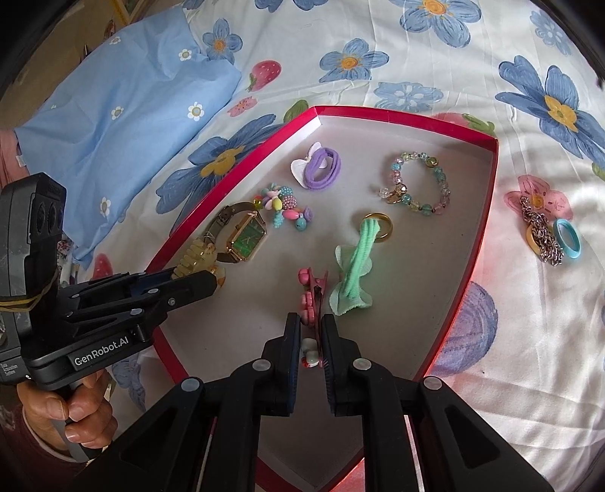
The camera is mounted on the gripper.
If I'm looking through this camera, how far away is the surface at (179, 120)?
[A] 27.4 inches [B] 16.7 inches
[B] 16.7 inches
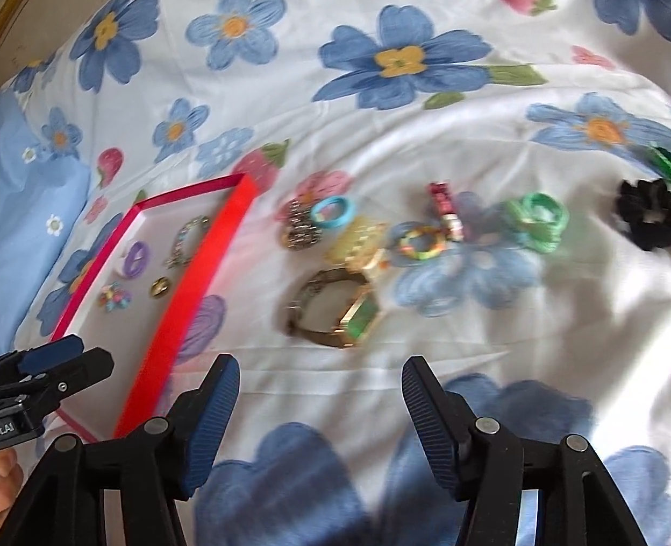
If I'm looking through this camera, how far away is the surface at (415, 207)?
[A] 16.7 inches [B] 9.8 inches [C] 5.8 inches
[B] 9.8 inches
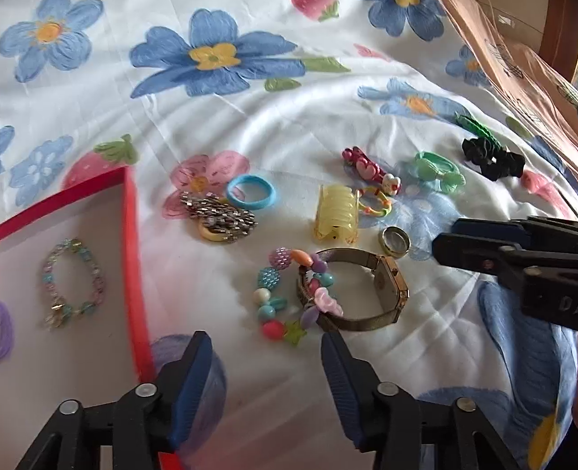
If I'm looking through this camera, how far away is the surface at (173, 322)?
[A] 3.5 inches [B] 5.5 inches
[B] 5.5 inches
